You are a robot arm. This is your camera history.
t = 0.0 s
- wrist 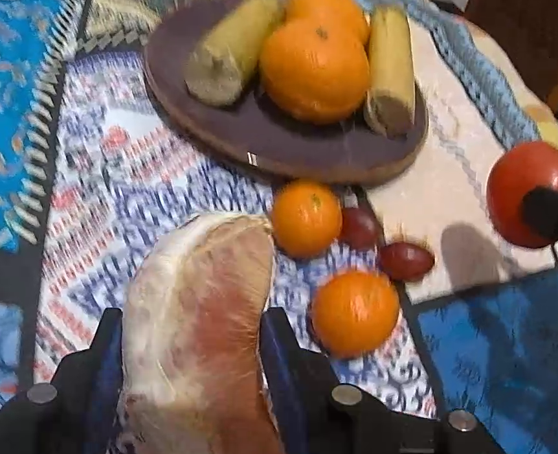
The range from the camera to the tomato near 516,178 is 151mm.
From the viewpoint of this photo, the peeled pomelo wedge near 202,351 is 103mm away.
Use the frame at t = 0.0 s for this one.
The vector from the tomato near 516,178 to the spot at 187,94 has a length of 180mm.
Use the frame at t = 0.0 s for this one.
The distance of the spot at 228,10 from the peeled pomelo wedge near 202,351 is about 264mm.
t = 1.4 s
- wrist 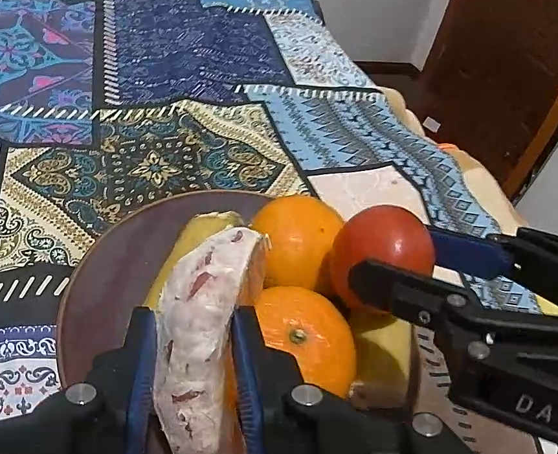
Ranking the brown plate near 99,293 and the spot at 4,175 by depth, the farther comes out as the spot at 4,175.
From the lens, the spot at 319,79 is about 448mm away.
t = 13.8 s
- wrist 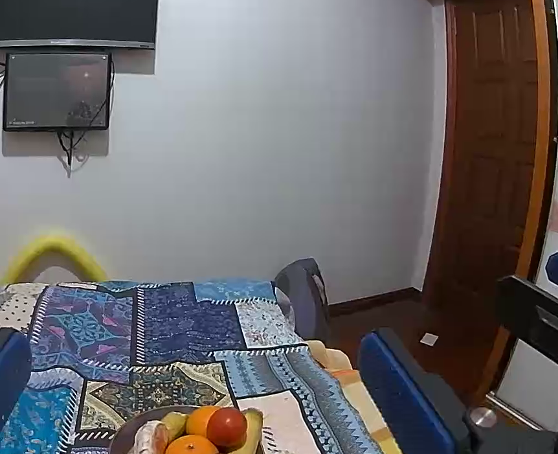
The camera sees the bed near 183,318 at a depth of 785mm.
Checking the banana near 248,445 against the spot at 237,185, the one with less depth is the banana near 248,445.
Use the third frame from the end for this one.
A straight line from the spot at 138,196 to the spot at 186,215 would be 25mm long.
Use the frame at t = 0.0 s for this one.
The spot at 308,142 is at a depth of 233mm.
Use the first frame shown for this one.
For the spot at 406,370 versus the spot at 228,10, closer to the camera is the spot at 406,370.
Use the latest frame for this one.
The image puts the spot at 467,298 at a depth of 2187mm.
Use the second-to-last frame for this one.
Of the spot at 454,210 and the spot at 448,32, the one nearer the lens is the spot at 454,210.
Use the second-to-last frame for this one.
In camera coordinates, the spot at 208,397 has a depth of 124mm.
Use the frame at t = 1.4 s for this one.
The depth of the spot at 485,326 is 110mm.
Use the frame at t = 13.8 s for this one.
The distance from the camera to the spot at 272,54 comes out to 1647mm.
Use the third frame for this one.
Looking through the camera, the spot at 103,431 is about 448mm away.
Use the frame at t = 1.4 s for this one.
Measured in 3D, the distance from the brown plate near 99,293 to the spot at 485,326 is 173mm.
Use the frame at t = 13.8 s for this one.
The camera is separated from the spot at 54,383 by 501mm.
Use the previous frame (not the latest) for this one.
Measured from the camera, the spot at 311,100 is 420mm away.
